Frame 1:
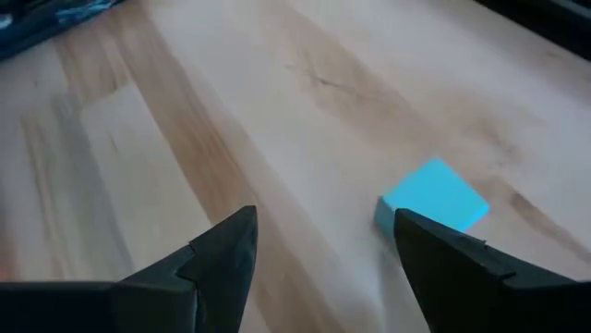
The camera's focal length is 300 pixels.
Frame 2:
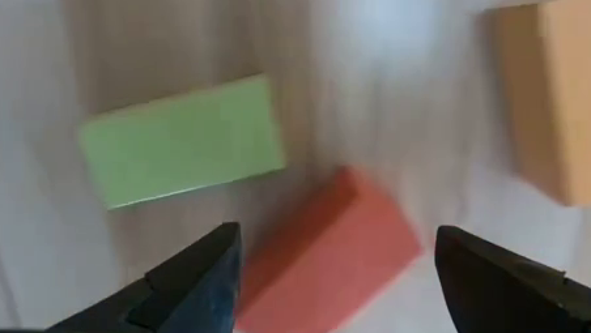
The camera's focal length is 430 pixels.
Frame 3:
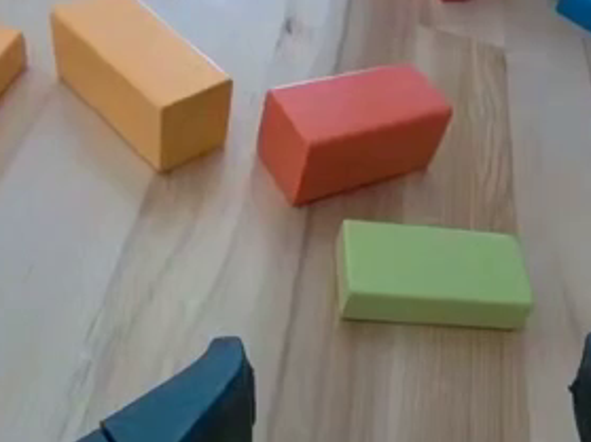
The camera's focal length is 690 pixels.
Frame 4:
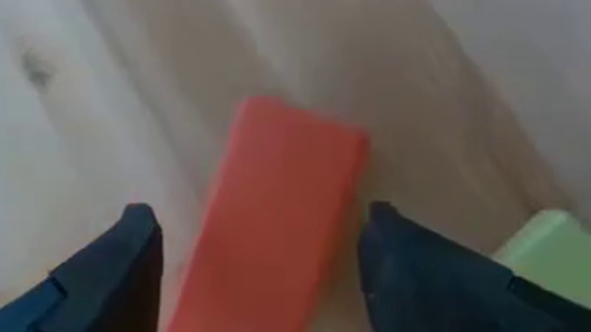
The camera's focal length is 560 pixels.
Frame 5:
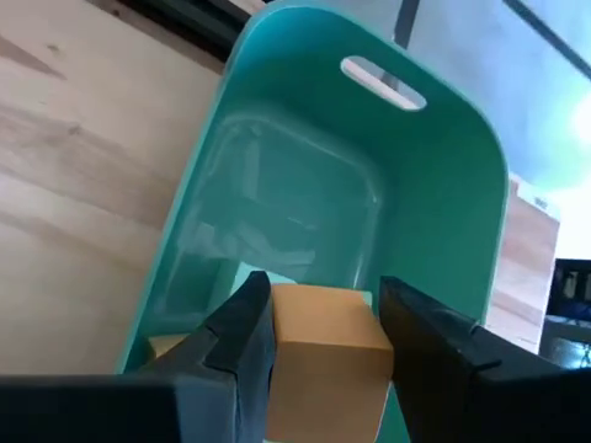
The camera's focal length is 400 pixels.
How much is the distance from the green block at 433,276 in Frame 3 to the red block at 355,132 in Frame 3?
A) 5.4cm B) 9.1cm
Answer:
A)
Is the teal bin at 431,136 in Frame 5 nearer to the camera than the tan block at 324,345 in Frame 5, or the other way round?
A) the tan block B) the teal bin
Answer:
A)
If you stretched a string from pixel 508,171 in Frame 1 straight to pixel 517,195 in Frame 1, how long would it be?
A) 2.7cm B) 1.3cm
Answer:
B)
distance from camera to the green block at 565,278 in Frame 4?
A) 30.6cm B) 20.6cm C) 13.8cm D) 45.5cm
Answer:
C)
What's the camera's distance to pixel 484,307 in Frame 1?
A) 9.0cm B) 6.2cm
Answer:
B)
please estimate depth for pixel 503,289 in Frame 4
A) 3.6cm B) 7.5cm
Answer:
B)
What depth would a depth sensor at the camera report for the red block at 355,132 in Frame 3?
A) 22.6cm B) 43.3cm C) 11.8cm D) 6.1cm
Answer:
A)
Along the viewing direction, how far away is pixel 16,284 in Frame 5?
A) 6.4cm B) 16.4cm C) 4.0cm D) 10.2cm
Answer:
B)
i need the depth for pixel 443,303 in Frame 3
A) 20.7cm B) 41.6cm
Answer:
A)
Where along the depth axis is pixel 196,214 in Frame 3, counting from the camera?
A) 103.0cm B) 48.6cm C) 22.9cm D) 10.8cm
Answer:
C)
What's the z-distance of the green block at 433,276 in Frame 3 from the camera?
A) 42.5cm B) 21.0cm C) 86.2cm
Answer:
B)
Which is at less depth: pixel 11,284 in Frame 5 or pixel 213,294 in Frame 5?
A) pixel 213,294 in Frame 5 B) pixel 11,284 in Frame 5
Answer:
B)
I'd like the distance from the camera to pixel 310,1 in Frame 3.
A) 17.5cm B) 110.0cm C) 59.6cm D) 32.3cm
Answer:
D)
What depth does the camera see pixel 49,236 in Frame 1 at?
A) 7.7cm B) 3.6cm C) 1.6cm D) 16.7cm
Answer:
D)
